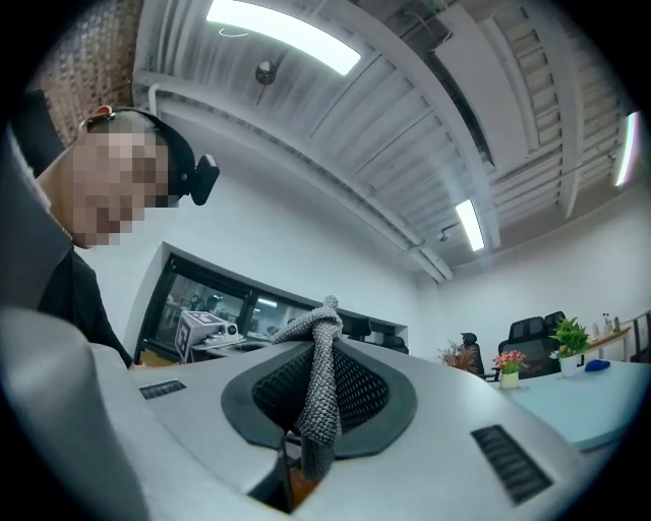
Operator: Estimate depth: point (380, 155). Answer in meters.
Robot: Close to 1.833 m.
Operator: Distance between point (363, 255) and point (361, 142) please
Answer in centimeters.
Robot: It comes to 180.9 cm.
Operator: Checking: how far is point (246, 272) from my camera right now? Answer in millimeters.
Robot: Looks like 1586 mm.
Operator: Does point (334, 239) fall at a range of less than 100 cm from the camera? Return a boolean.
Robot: false
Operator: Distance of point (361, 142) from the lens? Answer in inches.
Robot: Roughly 68.4 in from the viewpoint.
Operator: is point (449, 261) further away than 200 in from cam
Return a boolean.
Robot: false
